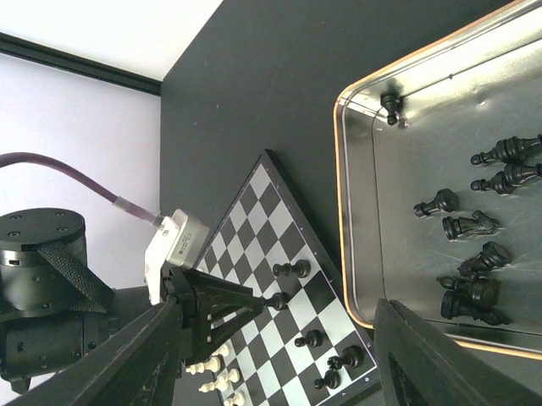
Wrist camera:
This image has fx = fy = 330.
- lateral correction for the chessboard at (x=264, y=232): Left
- the tiny black pawn at (x=332, y=378) vertical displacement from end effector boresight, wrist camera: Down by 19.3 cm
- the tiny black pawn at (x=332, y=378) depth (from camera): 28.9 cm
- the chessboard forward distance from tips along the gripper's axis: 26.9 cm
- the tiny black pawn at (x=332, y=378) lateral offset from the fingertips: Right by 5.2 cm
